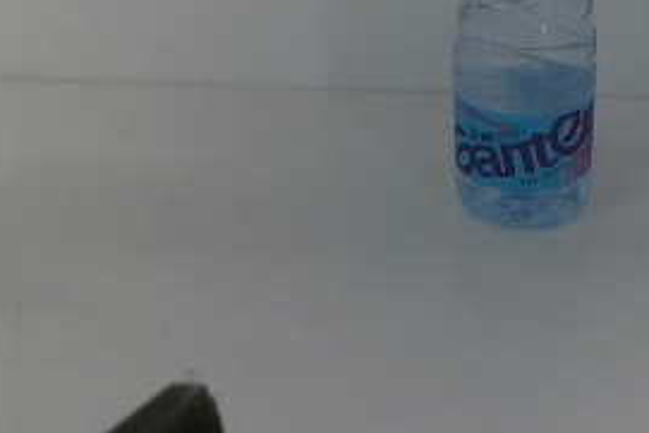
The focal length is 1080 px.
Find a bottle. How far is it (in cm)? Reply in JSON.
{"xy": [525, 46], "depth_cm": 47.6}
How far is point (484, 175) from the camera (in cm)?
50.1
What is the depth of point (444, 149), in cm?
58.8
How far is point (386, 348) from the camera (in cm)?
42.8
